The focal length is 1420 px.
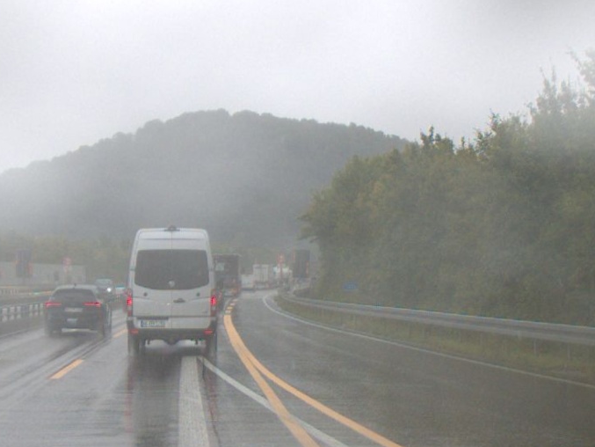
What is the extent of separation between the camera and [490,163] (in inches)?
1749

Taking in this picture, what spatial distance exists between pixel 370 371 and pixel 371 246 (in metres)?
22.8

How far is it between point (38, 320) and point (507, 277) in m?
15.6

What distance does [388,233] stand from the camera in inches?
2571

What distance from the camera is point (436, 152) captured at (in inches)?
2340

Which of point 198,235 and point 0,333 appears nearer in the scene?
point 198,235

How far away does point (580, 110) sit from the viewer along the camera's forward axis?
116 ft

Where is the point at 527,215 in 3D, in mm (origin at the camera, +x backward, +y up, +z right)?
(-41349, 218, 6597)

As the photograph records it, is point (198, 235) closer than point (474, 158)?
Yes

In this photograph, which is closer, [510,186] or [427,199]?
[510,186]

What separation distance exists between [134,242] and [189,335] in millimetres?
2225

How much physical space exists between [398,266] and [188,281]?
31893 millimetres

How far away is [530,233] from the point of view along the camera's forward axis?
41.3 m

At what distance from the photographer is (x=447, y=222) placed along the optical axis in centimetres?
5242

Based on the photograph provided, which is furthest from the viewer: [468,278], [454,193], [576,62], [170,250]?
[454,193]

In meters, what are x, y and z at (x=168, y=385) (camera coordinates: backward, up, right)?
(-29.70, -3.25, -2.71)

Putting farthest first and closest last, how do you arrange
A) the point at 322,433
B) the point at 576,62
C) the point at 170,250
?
the point at 576,62 → the point at 170,250 → the point at 322,433

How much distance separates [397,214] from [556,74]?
2437 centimetres

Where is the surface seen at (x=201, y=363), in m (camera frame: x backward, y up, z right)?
(-26.93, -2.55, -1.83)

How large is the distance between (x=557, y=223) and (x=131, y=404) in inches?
583

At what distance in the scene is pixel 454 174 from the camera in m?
53.5

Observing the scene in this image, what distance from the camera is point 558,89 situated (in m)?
40.0

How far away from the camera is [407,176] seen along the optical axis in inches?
2370
